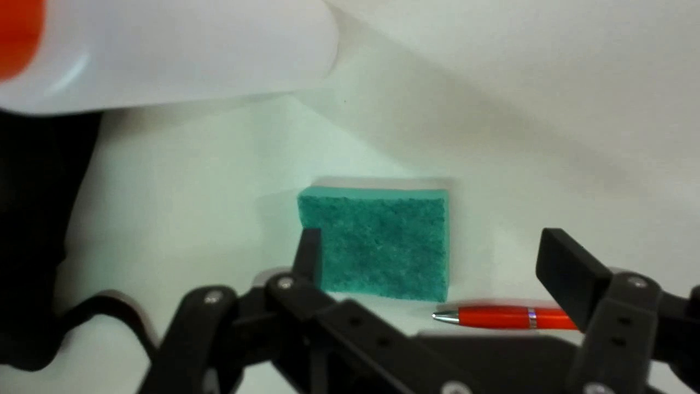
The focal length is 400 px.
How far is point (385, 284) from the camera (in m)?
0.225
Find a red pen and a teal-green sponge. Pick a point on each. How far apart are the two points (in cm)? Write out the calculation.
Red pen: at (495, 318), depth ≈ 22.1 cm
Teal-green sponge: at (389, 245), depth ≈ 21.8 cm
Difference across the image ≈ 7.1 cm
Depth difference = 22.1 - 21.8 = 0.3 cm
Distance = √(difference across the image² + depth difference²) = √(7.1² + 0.3²) = 7.1 cm
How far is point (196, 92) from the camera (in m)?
0.127
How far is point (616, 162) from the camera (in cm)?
19.4
